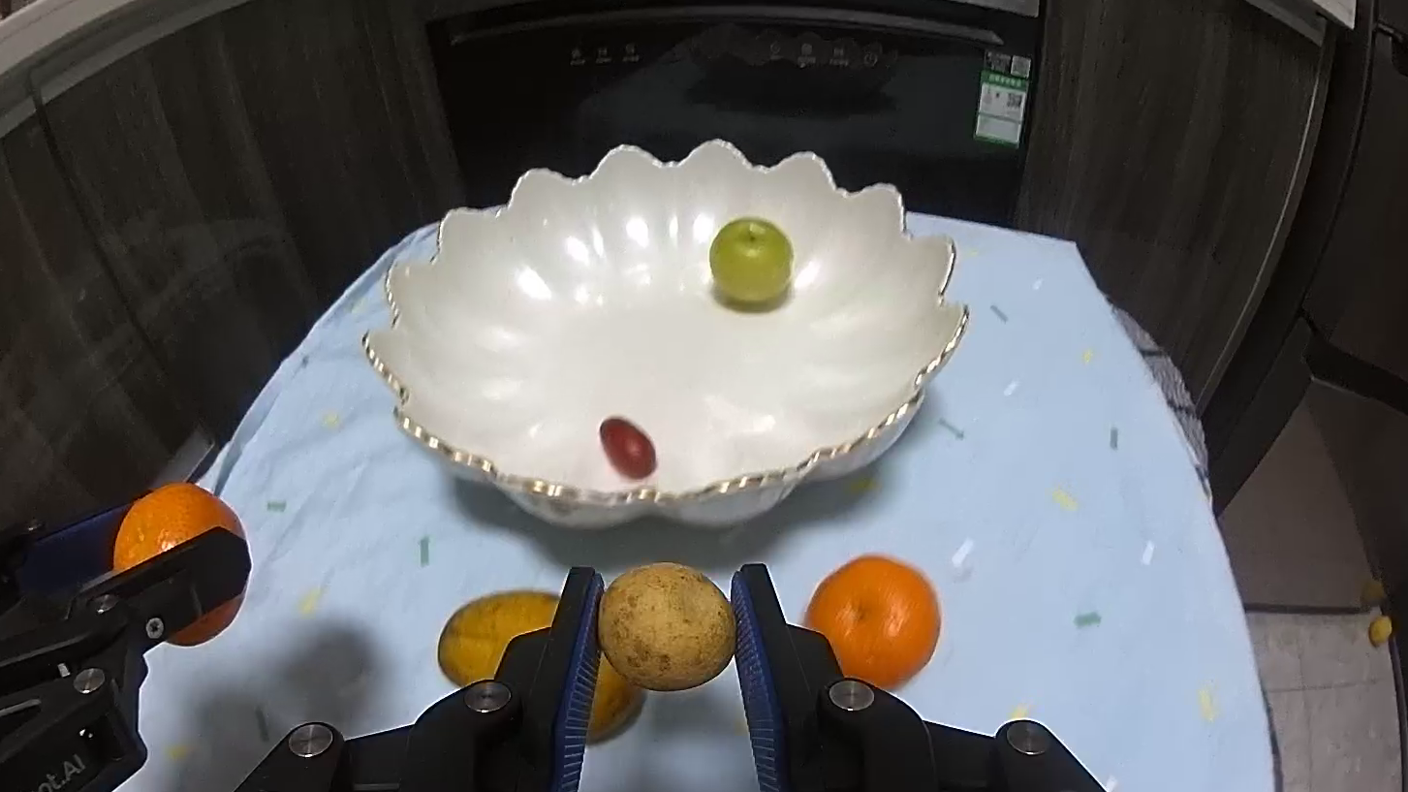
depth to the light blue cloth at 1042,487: 23.4 cm
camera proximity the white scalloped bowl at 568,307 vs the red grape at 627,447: the red grape
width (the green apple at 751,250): 4.5 cm
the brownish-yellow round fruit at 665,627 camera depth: 10.2 cm
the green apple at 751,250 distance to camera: 30.7 cm
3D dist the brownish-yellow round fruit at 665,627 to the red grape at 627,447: 15.4 cm
